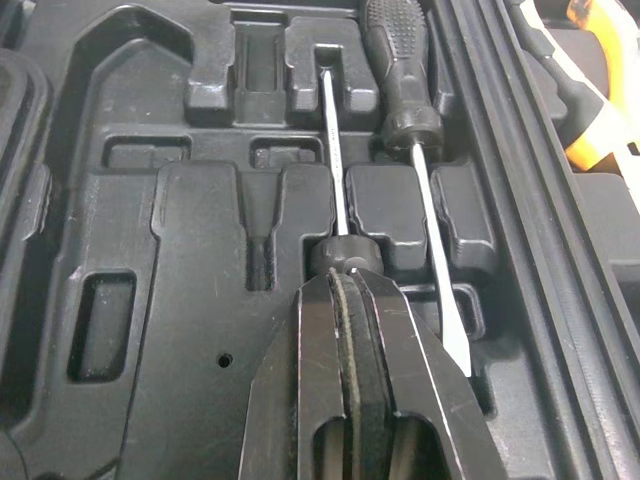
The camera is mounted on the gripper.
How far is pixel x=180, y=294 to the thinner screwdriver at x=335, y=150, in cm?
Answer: Roughly 6.4 centimetres
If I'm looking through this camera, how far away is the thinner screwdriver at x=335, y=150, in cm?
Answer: Roughly 12.5 centimetres
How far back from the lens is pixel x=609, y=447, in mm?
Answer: Roughly 88 millimetres
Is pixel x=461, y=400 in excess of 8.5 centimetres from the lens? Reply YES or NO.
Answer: NO
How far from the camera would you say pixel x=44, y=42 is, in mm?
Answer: Roughly 127 millimetres
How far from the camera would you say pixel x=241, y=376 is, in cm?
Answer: Roughly 9.2 centimetres
